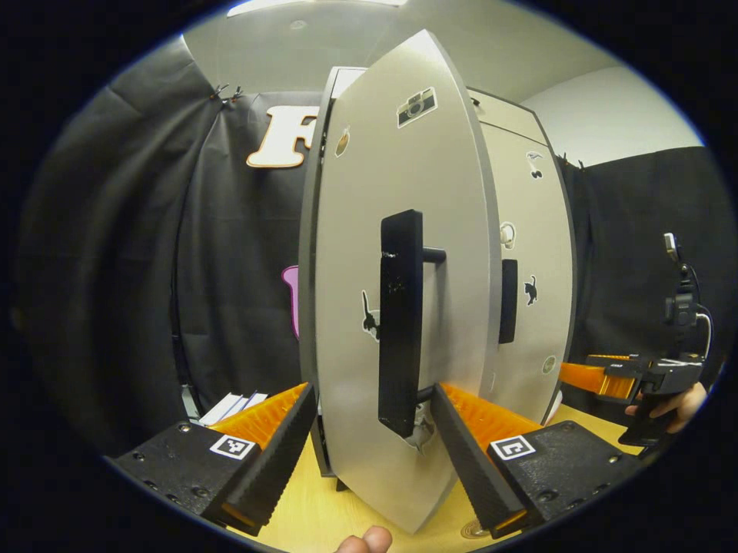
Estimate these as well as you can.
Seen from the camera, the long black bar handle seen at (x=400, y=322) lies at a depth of 5.2 in.
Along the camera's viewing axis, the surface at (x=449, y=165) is 5.5 in out.
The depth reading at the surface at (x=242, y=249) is 23.6 in.
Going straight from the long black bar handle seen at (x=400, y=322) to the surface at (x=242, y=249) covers 23.6 in.
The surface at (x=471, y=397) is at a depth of 4.5 in.
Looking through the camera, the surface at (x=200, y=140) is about 20.0 in away.
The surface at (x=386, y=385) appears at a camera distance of 5.5 in.
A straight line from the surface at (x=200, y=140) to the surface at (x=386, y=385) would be 33.5 in long.
